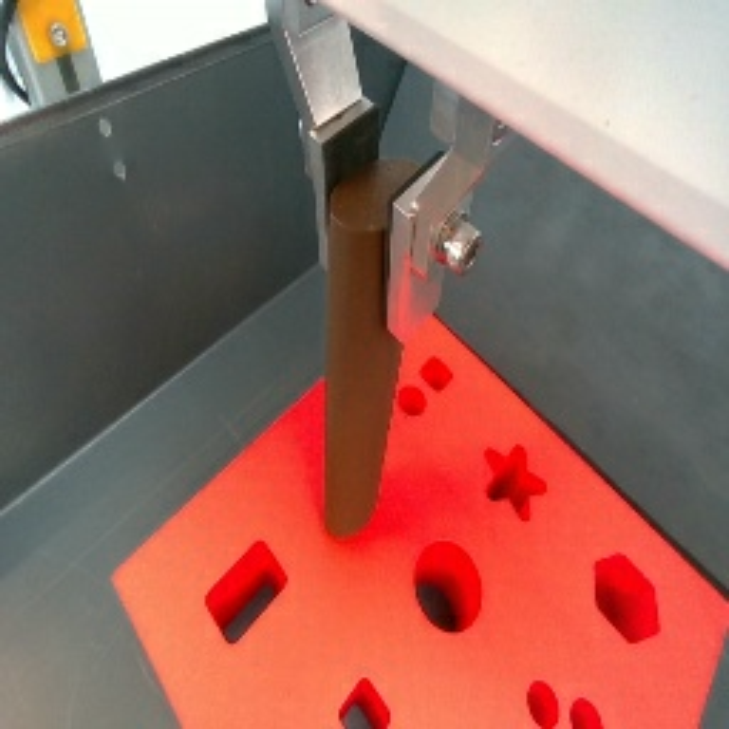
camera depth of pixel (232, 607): 242 mm
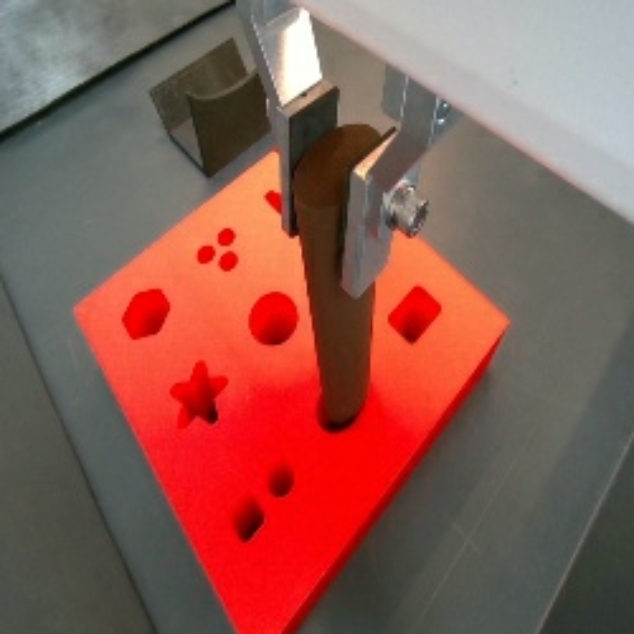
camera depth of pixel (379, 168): 109 mm
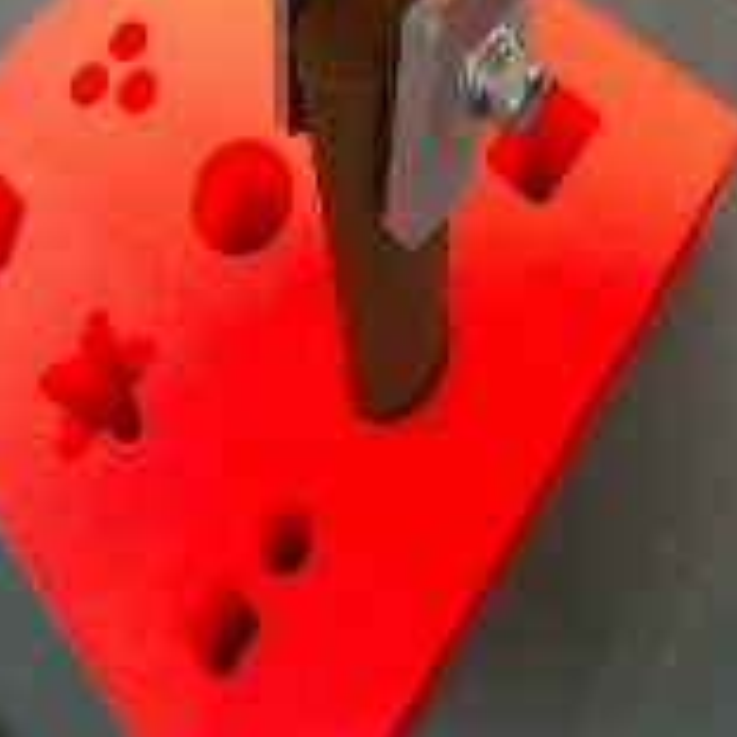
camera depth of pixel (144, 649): 201 mm
